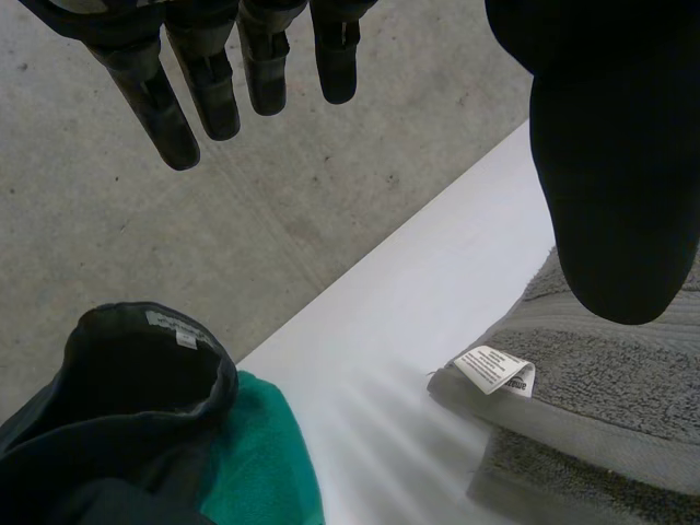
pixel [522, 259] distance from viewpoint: 39 centimeters
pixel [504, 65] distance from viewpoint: 81 centimeters
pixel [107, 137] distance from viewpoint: 59 centimeters
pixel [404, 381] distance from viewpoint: 34 centimeters
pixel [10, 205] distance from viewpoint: 55 centimeters
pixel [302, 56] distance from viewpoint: 67 centimeters
